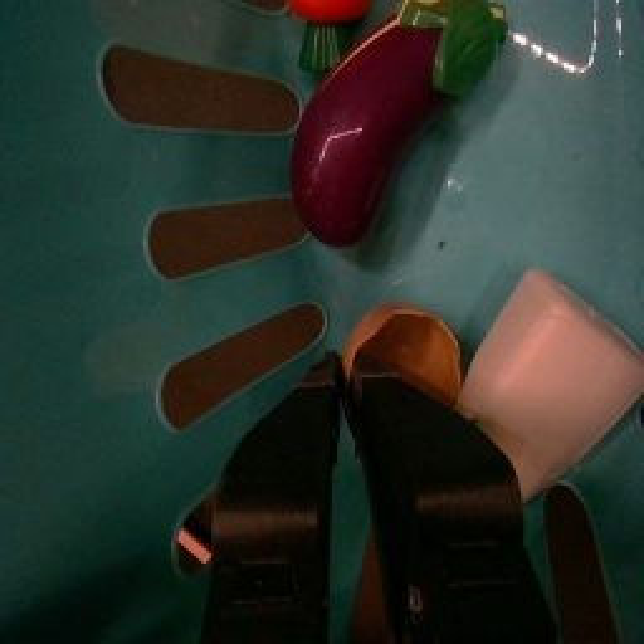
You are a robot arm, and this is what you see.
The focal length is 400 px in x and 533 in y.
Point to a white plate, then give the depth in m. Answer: white plate not found
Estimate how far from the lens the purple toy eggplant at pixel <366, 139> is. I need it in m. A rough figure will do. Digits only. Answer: 0.12
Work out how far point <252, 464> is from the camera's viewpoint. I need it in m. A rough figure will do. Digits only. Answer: 0.08
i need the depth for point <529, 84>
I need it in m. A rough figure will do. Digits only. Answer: 0.13
